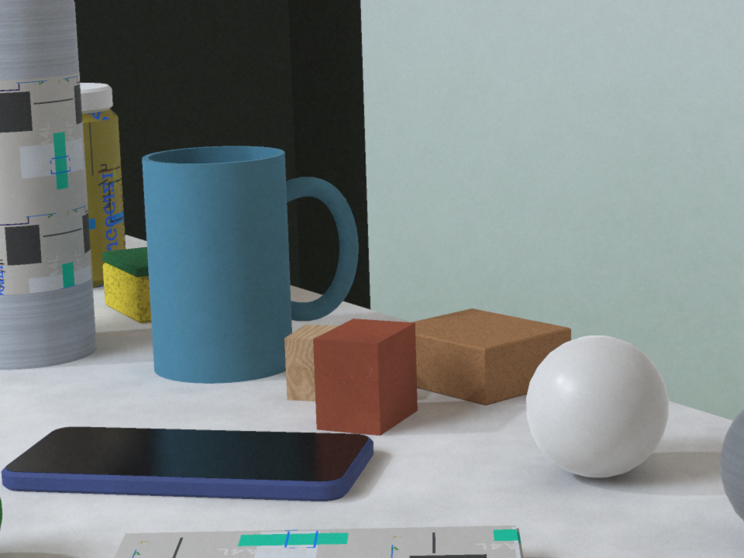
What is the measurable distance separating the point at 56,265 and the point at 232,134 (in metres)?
2.487

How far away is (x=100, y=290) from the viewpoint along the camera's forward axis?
1.117 metres

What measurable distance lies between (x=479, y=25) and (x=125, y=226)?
1.943 metres

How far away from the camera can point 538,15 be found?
1.367 m

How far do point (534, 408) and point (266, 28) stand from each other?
2.762 meters

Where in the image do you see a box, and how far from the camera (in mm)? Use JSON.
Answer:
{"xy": [482, 354], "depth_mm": 814}

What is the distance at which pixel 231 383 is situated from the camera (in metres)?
0.875

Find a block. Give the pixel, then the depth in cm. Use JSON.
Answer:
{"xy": [365, 376], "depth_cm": 77.3}

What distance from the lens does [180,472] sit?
2.311ft

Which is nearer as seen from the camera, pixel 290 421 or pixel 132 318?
pixel 290 421

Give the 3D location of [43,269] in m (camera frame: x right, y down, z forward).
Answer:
(-0.170, -0.005, 0.911)

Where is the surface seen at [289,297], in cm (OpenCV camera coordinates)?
(-4.2, 1.0, 89.9)

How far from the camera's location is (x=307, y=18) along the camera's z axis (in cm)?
380.2

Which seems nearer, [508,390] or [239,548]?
[239,548]

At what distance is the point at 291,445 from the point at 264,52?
2.714m

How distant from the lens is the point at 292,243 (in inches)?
137.55

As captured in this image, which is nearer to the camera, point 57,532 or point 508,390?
point 57,532

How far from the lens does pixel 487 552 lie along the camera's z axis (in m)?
0.593

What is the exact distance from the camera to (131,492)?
70.2 centimetres
